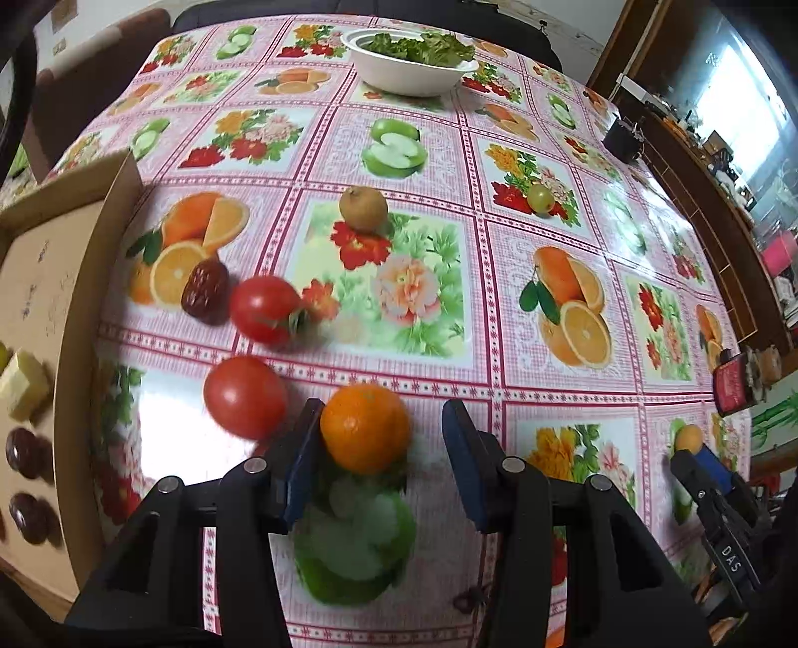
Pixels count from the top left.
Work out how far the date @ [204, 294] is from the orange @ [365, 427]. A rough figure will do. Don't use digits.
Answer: Nine centimetres
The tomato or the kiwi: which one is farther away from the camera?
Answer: The kiwi
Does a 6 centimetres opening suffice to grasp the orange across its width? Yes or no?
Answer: Yes
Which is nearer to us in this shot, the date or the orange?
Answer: The orange
